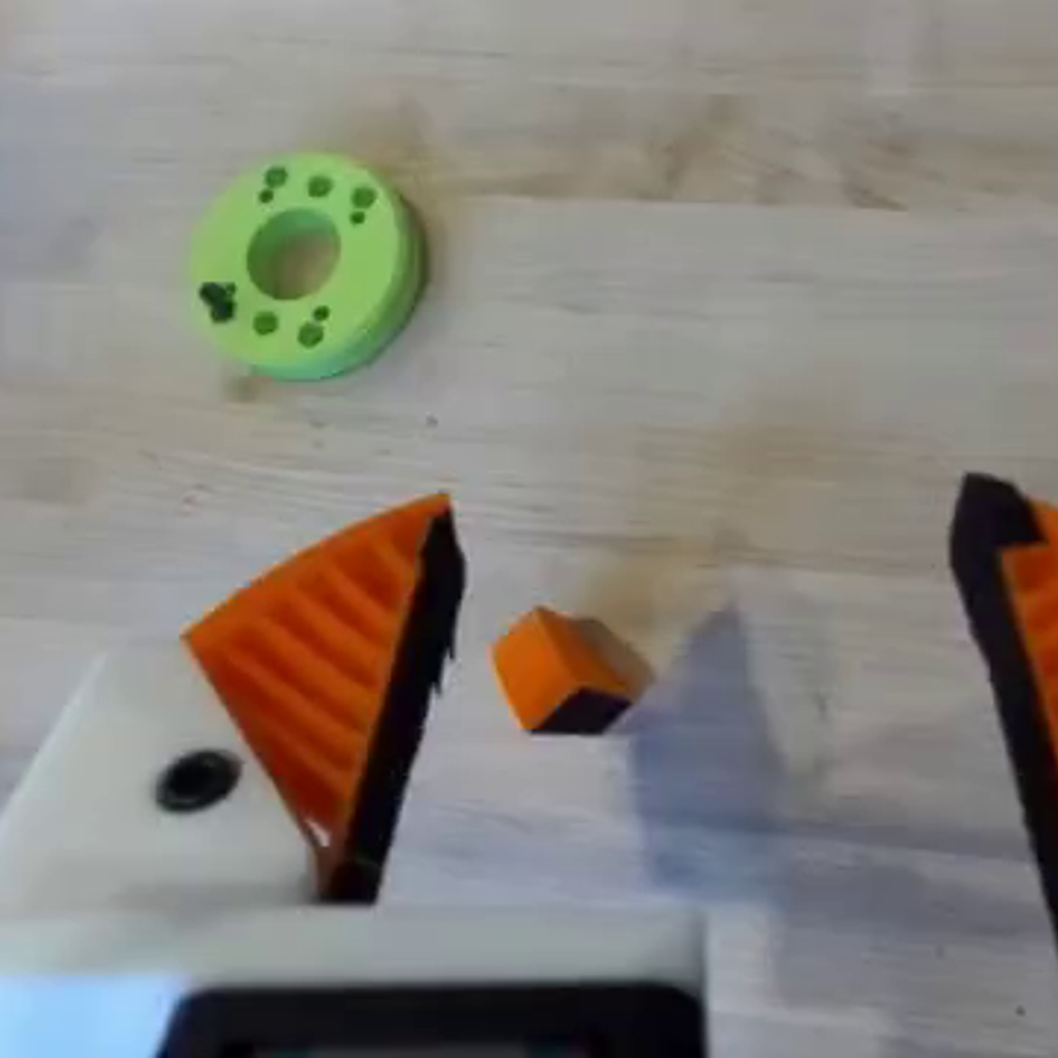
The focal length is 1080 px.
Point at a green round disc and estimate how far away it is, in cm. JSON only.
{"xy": [304, 245], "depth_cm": 42.3}
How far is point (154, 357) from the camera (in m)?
0.428
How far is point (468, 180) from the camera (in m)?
0.427
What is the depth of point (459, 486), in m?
0.398
